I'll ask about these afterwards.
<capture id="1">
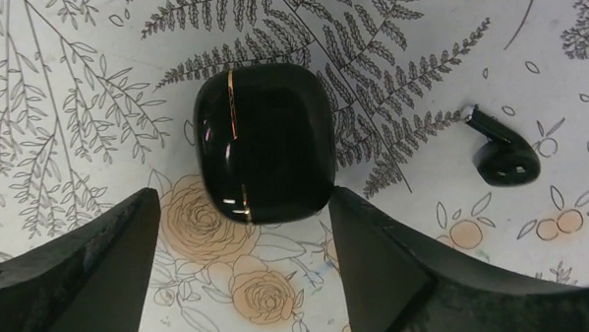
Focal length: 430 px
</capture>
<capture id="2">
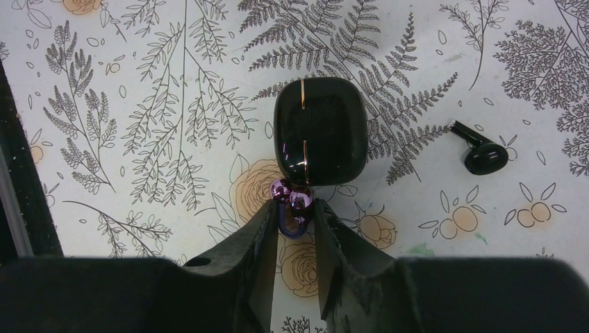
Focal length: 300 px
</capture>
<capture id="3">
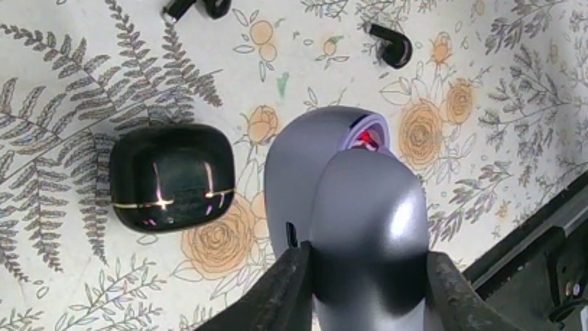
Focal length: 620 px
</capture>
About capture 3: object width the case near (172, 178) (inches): 2.0
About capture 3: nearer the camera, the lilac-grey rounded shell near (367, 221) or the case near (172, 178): lilac-grey rounded shell
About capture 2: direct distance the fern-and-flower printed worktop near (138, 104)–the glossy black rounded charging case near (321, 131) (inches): 4.3
